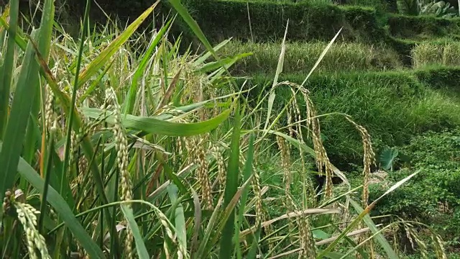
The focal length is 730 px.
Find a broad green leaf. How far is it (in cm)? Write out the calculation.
Position in the image: (160, 124)
Endpoints: (83, 112), (225, 119)
Span in the image = sqrt((225 - 83)^2 + (119 - 112)^2) = 142 px
True span ≈ 26.0 cm
Depth = focal length * true span / span in the image = 730 * 26.0 / 142 = 133.7 cm
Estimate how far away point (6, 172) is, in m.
1.300
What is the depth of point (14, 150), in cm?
130.5
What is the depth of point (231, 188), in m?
1.347
